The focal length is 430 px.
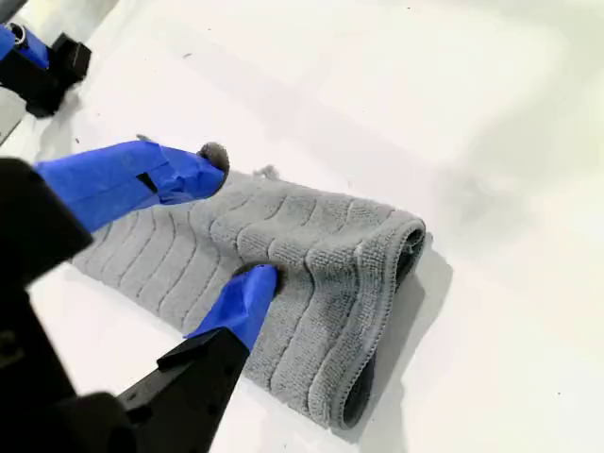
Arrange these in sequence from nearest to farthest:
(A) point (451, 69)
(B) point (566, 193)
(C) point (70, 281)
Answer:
(B) point (566, 193)
(A) point (451, 69)
(C) point (70, 281)

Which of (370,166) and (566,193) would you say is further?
(370,166)

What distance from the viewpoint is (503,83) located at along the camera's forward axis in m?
0.197

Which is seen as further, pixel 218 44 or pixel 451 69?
pixel 218 44

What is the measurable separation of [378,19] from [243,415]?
0.242 meters

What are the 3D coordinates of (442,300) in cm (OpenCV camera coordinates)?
(5.6, 3.1, 17.5)

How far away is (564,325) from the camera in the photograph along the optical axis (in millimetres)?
149

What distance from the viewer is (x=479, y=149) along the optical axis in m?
0.191

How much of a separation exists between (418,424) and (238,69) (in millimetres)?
281

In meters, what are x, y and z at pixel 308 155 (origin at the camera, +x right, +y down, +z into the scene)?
(0.002, -0.042, 0.255)

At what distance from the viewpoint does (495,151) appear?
0.611ft

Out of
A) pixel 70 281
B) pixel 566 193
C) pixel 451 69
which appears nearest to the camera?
pixel 566 193

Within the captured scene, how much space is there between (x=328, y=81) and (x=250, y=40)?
11.2 centimetres

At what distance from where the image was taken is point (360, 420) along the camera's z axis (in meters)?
0.181

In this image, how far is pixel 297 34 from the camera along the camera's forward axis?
311 mm

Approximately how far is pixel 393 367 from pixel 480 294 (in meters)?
0.047

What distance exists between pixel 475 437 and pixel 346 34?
239 millimetres

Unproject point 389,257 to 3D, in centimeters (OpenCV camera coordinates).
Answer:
(3.1, 1.2, 15.9)

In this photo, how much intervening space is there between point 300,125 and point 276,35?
10.3cm

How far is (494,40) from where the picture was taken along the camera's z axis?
0.210 metres

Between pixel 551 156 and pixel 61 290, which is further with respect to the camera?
pixel 61 290

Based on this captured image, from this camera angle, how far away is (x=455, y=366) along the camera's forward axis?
0.163 m

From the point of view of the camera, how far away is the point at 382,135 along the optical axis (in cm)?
22.8
